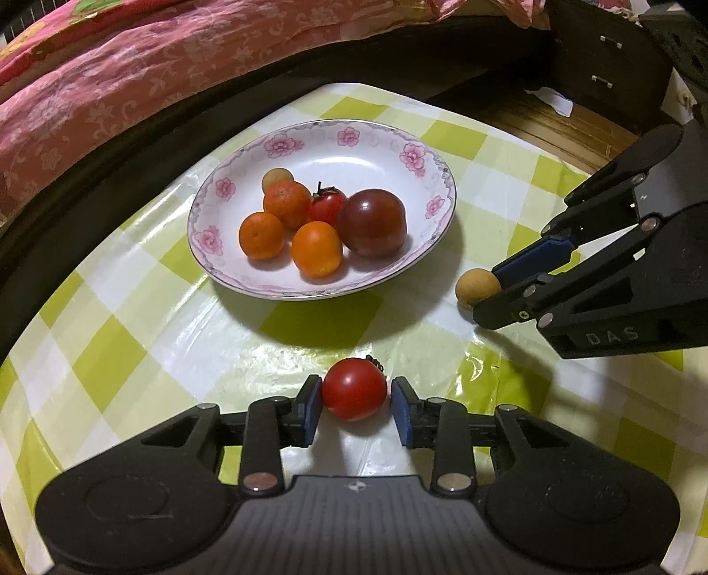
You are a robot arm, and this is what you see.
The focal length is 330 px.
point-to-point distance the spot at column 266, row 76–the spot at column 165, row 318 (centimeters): 28.4
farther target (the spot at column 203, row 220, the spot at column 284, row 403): spot at column 203, row 220
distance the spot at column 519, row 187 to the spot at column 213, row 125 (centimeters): 30.1
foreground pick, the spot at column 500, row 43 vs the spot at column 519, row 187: spot at column 519, row 187
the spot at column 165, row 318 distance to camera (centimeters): 19.9
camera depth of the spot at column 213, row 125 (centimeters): 27.8
